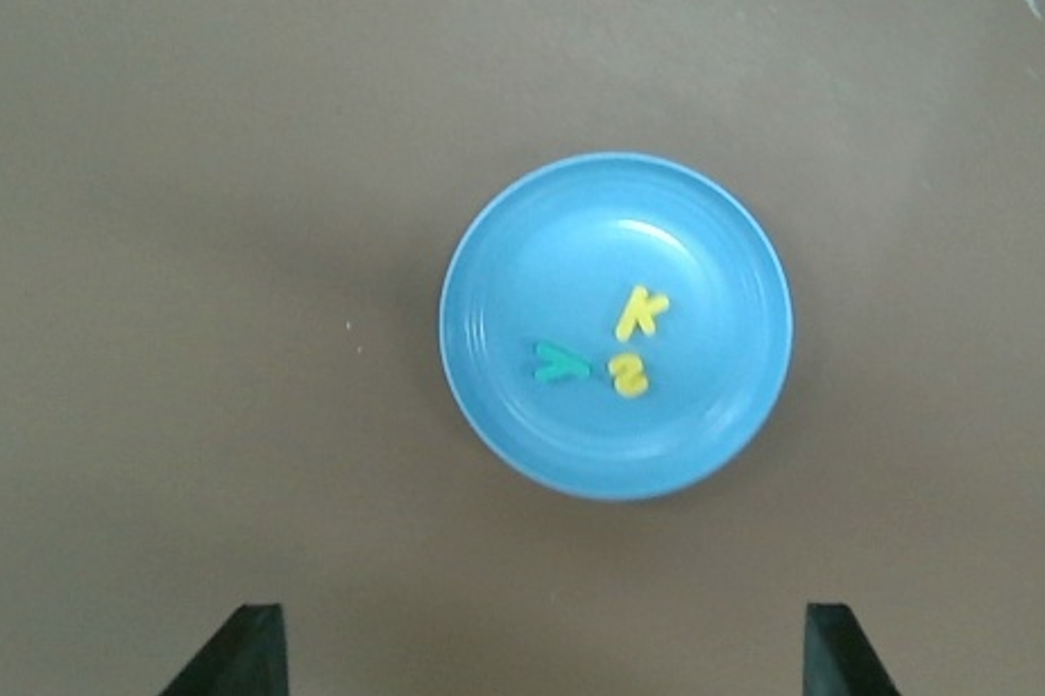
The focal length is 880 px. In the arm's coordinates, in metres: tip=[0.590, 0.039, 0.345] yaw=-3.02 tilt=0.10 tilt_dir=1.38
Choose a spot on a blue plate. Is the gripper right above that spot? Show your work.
Blue plate: pixel (529, 416)
Going straight down, the gripper lands at: (604, 287)
Offset right in the picture ≈ -0.045 m
Offset up in the picture ≈ -0.074 m
Picture right, in the arm's axes = (cos(yaw), sin(yaw)) = (cos(-3.02), sin(-3.02)) = (-0.993, -0.121)
Picture up, in the arm's axes = (-sin(yaw), cos(yaw)) = (0.121, -0.993)
Move = offset right * picture right + offset up * picture up = -0.045 * (-0.993, -0.121) + (-0.074) * (0.121, -0.993) = (0.036, 0.079) m
Goal = tip + move = (0.590, 0.039) + (0.036, 0.079) = (0.626, 0.118) m
Distance to move = sqrt(0.036^2 + 0.079^2) = 0.087 m
Lined up (within 0.02 m)? 0.087 >= 0.02, so no
